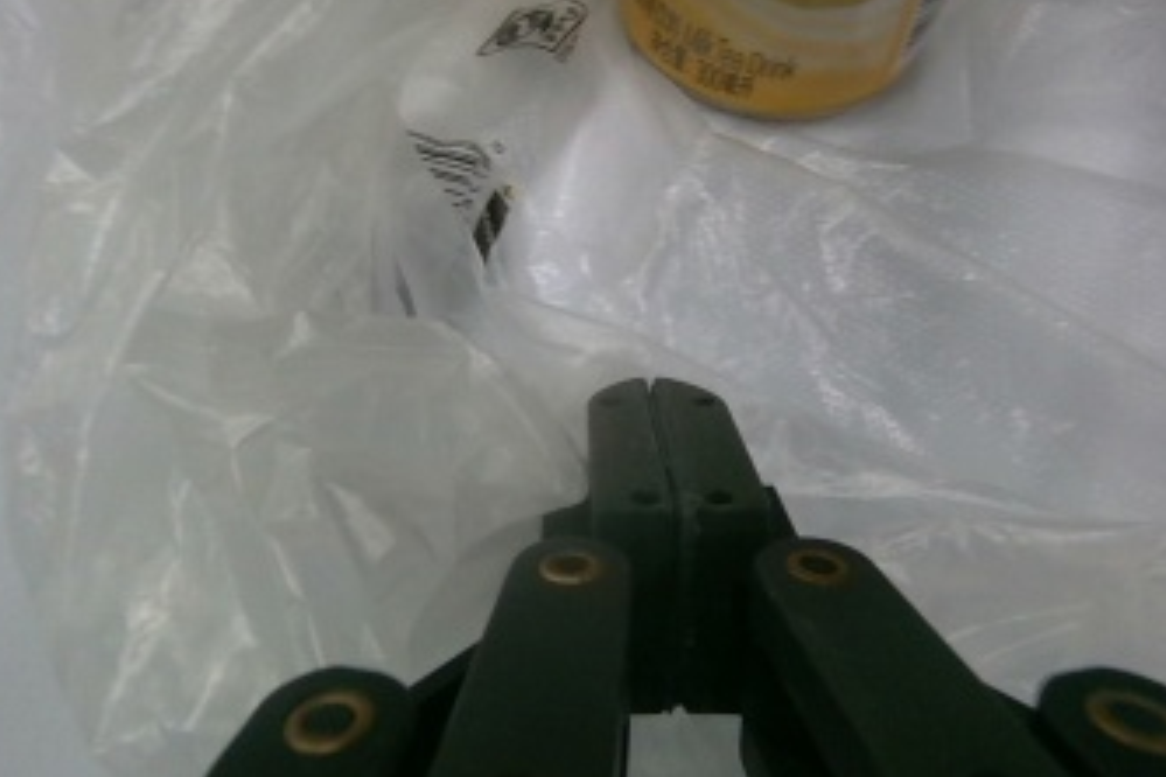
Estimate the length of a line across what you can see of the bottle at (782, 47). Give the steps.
Real size ≈ 5.0 cm
Opposite edges: (639, 47), (919, 47)
Size in pixels = 919 - 639 = 280 px
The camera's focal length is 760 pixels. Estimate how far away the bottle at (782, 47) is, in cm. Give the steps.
Distance = focal length · real size / size in pixels = 760 · 5.0 / 280 = 13.6 cm
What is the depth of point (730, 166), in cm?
14.8
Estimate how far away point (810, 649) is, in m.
0.06
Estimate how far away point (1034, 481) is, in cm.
13.0
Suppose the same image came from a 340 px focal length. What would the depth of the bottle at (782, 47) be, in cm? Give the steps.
Distance = focal length · real size / size in pixels = 340 · 5.0 / 280 = 6.1 cm
